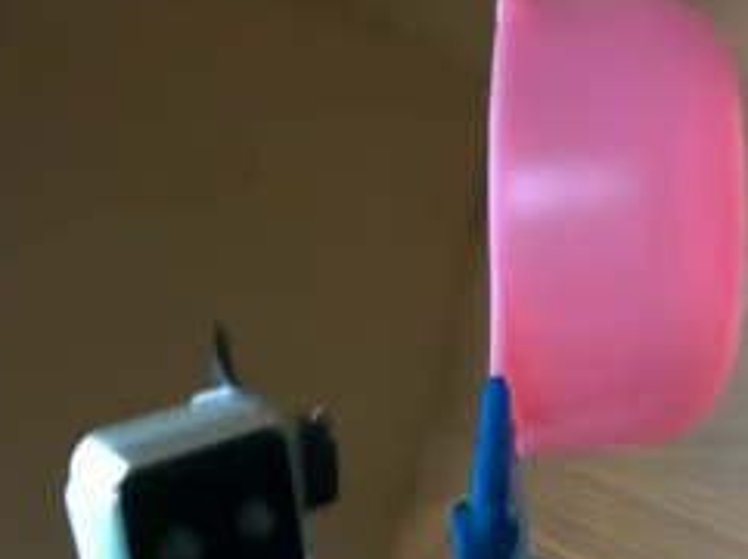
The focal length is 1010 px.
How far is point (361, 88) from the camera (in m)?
1.030
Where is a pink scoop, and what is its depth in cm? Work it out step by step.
Position in the image: (616, 110)
Opposite edges: (491, 217), (743, 217)
Size in pixels = 743 - 491 = 252 px
Real size ≈ 3.3 cm
Depth = focal length * real size / size in pixels = 1010 * 3.3 / 252 = 13.2 cm
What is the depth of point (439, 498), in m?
1.004
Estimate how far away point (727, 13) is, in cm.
77.5
